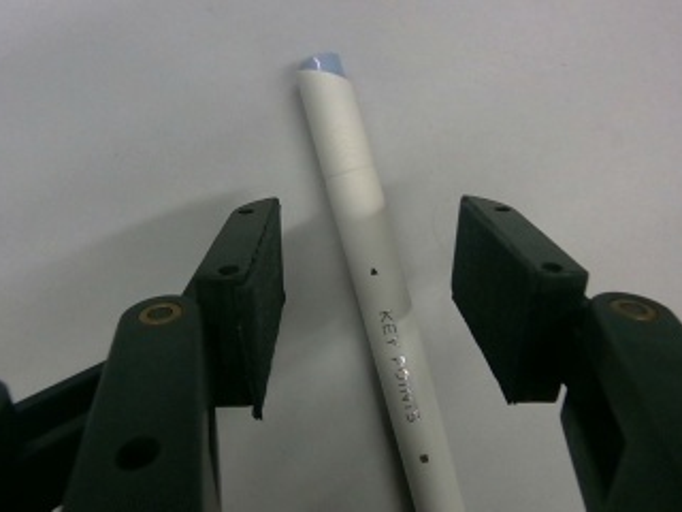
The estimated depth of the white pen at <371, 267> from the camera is 0.11 m.
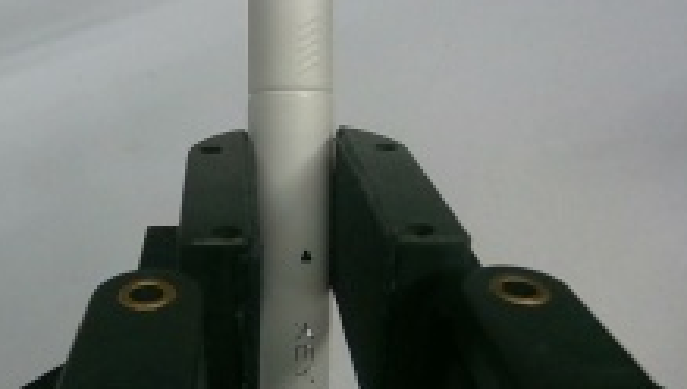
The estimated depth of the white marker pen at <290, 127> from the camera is 0.09 m.
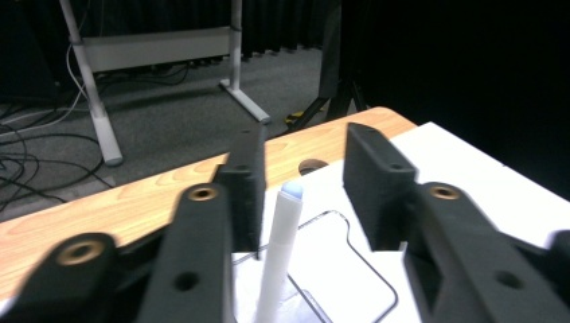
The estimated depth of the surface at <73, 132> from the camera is 1.39 m.
